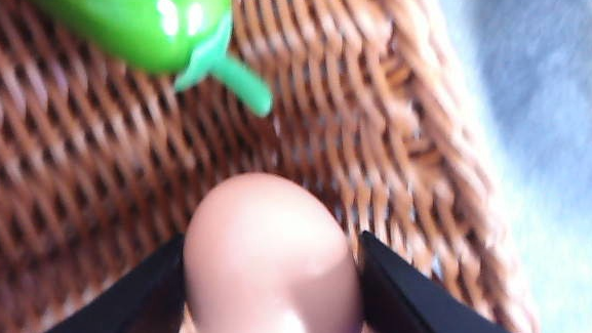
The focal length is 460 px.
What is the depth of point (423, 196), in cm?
11.9
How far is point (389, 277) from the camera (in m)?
0.10
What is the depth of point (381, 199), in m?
0.12
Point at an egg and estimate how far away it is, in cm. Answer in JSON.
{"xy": [274, 301], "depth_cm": 9.9}
